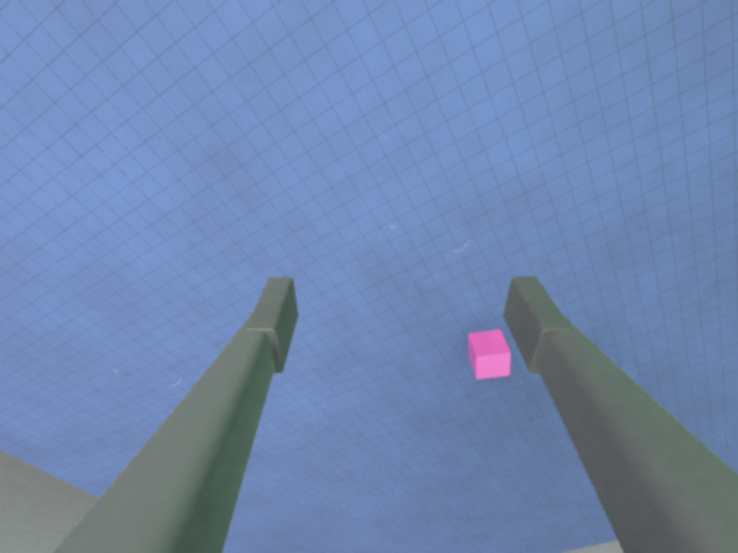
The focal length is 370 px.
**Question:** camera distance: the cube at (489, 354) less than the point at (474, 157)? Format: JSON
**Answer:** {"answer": false}

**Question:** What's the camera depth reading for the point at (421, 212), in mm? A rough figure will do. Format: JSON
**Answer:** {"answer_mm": 246}

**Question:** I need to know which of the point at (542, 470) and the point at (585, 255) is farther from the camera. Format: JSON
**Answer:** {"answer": "point at (542, 470)"}

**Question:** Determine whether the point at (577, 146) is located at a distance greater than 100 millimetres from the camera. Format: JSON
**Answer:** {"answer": true}

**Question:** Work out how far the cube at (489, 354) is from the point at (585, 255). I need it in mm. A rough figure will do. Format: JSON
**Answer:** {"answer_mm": 101}

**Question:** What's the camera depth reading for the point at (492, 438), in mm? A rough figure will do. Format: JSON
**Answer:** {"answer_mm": 391}

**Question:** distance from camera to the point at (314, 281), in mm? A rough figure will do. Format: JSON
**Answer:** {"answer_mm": 276}

